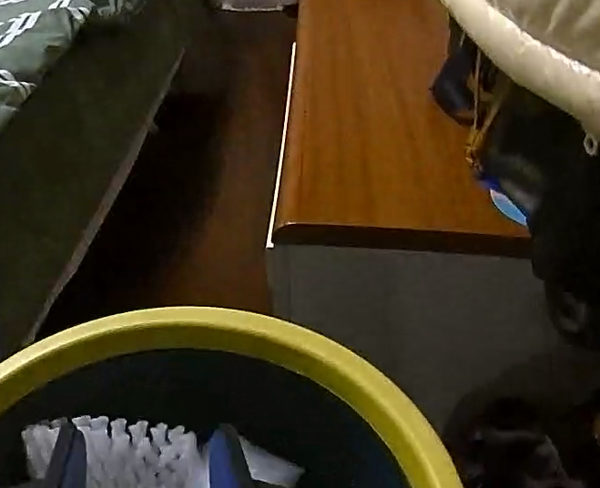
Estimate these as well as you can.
Q: Now determine: the yellow-rimmed bin at (178, 325) or the wooden desk at (370, 102), which is farther from the camera?
1: the wooden desk 2: the yellow-rimmed bin
A: 1
Q: Depth reading at the spot at (236, 83)?
1: 297.6 cm 2: 205.9 cm
A: 2
Q: distance from the yellow-rimmed bin at (178, 325) to the wooden desk at (370, 102)?
1: 219.6 cm 2: 49.2 cm 3: 133.4 cm 4: 81.0 cm
A: 2
Q: Compare the depth of the spot at (465, 472) and the spot at (279, 126). Which is farther?
1: the spot at (465, 472) 2: the spot at (279, 126)
A: 2
Q: Identify whichever of the spot at (42, 210) and the spot at (423, 310) lies farther from the camera.
1: the spot at (42, 210) 2: the spot at (423, 310)
A: 1
Q: Is the distance from the camera to the spot at (412, 359) smaller than the distance from the camera to the spot at (231, 261)?
1: No 2: Yes
A: 2
